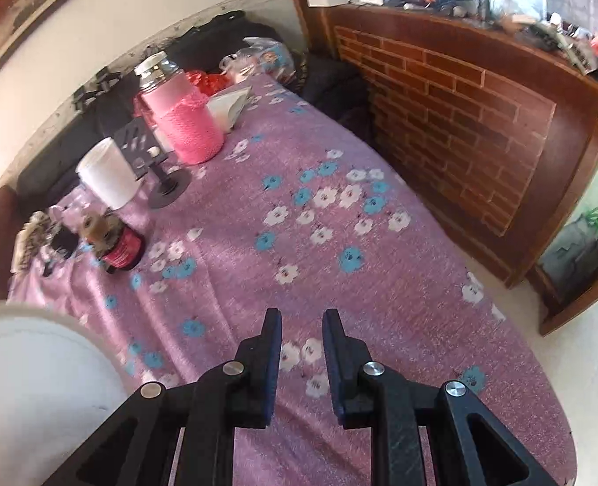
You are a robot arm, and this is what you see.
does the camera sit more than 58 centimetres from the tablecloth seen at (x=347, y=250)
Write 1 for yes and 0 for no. 0
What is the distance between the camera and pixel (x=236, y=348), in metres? 0.216 metres.
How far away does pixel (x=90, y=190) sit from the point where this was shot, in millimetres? About 486 millimetres.
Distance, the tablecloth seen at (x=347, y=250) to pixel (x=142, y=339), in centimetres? It's about 23.2 centimetres.
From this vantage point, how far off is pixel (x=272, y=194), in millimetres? Approximately 308 millimetres.
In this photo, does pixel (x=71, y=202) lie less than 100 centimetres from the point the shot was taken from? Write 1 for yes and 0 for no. 1
